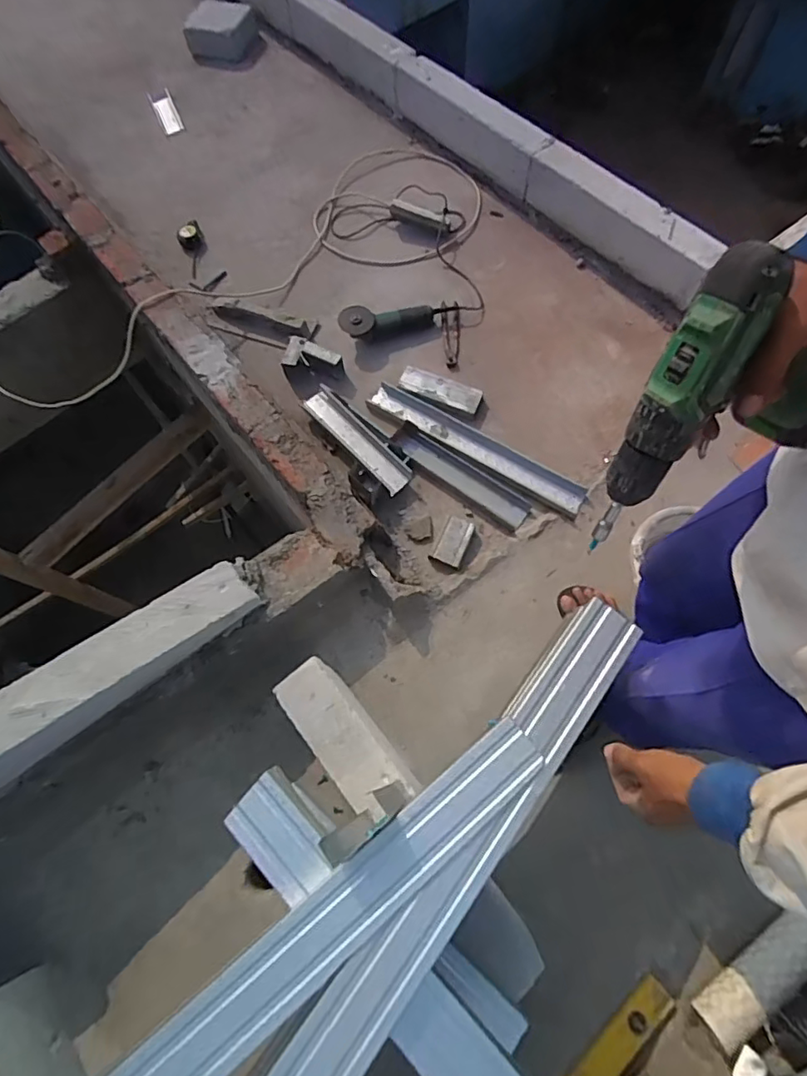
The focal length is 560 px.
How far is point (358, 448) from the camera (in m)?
1.41
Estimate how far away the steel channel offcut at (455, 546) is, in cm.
129.8
